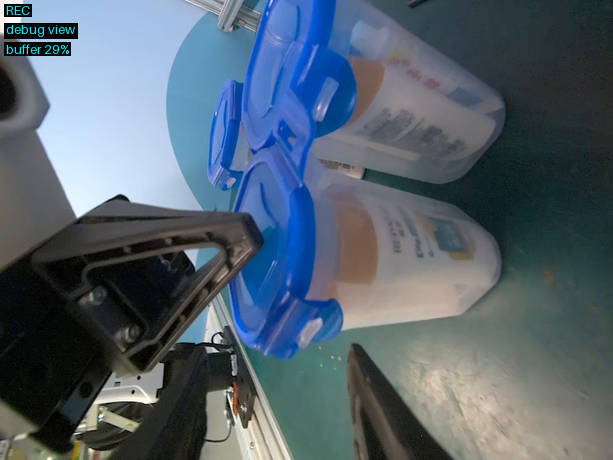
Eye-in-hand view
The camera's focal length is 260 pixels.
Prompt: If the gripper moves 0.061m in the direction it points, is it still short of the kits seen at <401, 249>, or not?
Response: No

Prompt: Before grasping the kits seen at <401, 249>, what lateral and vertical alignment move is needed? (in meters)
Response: Right by 0.059m / up by 0.022m

